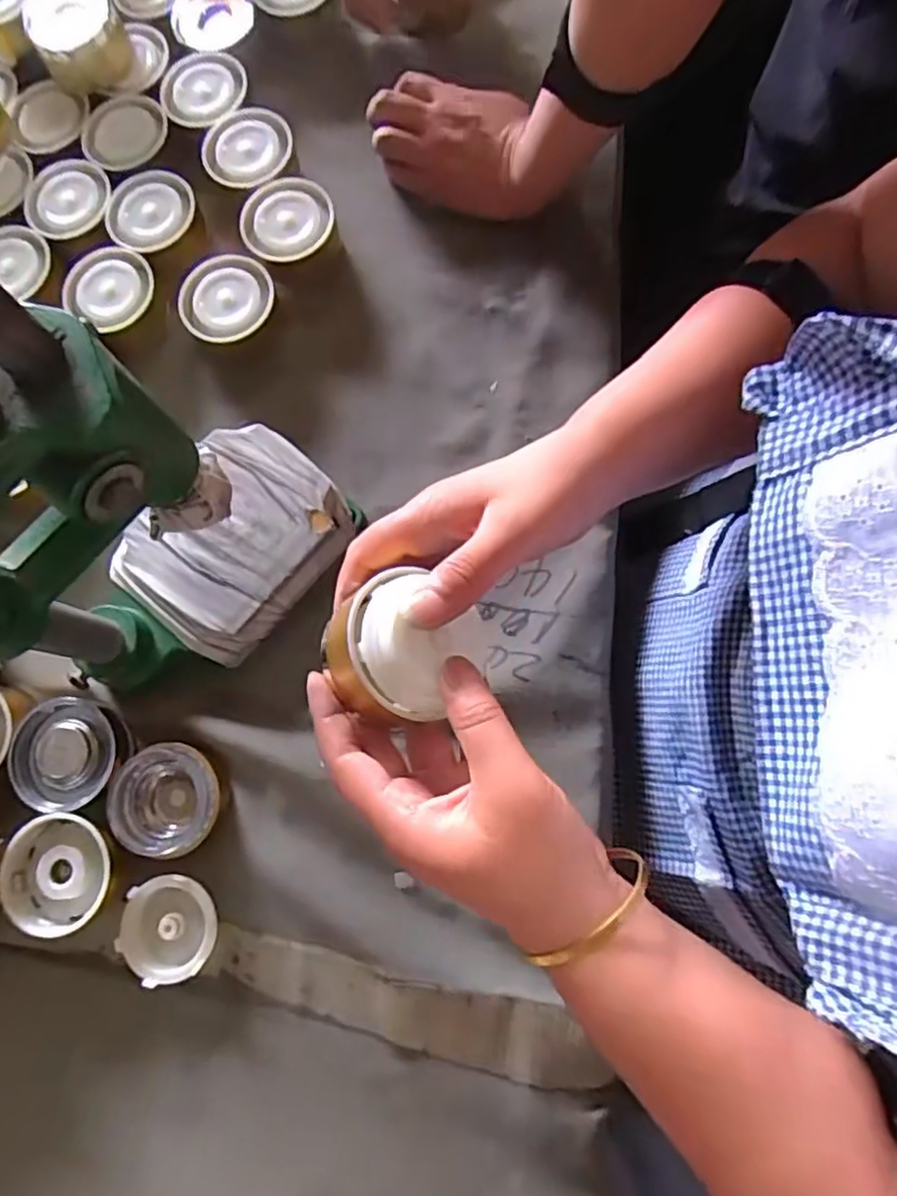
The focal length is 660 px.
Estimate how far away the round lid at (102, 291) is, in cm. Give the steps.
Endpoints: (62, 290), (154, 290)
Real size ≈ 6.6 cm
Size in the image = 154 - 62 = 92 px
Distance = focal length × real size / size in the image = 660 × 6.6 / 92 = 47.3 cm
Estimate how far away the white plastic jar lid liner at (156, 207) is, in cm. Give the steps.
Endpoints: (106, 212), (195, 212)
Real size ≈ 6.5 cm
Size in the image = 195 - 106 = 89 px
Distance = focal length × real size / size in the image = 660 × 6.5 / 89 = 48.2 cm
